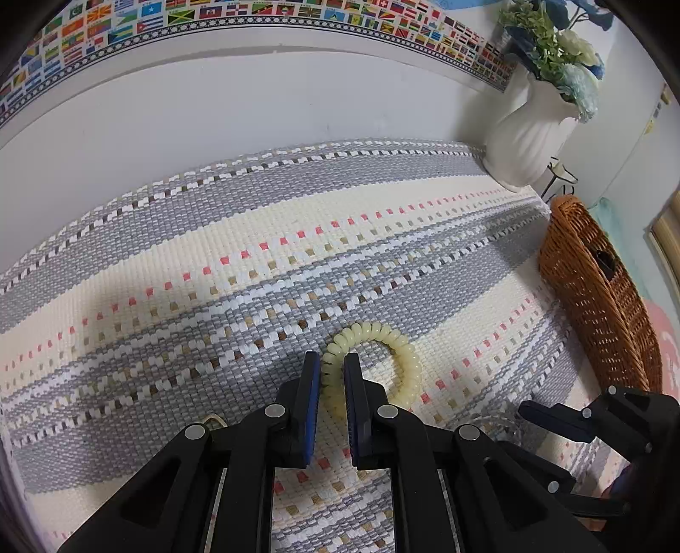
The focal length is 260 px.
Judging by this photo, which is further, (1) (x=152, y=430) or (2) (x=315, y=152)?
(2) (x=315, y=152)

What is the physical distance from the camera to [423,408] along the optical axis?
0.13m

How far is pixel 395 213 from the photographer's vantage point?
0.651ft

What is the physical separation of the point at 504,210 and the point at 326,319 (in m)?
0.26

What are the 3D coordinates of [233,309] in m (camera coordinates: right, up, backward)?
(-0.054, -0.010, -0.134)

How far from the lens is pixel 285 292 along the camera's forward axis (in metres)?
0.15

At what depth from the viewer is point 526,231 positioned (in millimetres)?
248

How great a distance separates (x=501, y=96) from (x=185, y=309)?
471 mm

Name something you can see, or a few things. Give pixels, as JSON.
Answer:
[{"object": "pale yellow coiled bracelet", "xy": [395, 344]}]

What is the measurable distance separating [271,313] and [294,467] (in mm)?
86

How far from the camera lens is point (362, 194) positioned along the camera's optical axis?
19.8 cm

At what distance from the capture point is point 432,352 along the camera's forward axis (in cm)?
14.5

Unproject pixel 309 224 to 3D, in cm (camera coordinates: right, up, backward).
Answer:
(-1.7, 4.4, -17.2)

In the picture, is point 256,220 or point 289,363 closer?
point 289,363

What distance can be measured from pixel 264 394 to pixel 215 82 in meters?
0.20

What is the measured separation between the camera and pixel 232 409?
109mm

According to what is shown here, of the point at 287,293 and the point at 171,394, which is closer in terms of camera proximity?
the point at 171,394

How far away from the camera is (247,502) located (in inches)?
1.69
